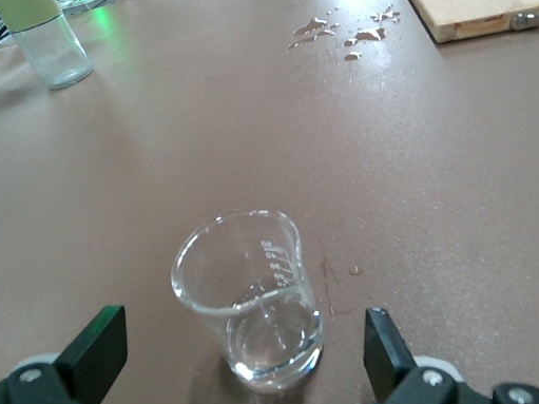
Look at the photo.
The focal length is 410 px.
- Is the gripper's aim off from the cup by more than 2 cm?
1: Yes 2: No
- 2: No
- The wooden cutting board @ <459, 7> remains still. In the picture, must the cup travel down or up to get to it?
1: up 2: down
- 1: up
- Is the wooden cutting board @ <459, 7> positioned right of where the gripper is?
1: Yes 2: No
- 1: Yes
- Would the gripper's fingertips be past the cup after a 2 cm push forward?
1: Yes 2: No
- 2: No
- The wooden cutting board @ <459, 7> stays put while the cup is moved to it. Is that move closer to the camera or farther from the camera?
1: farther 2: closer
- 1: farther
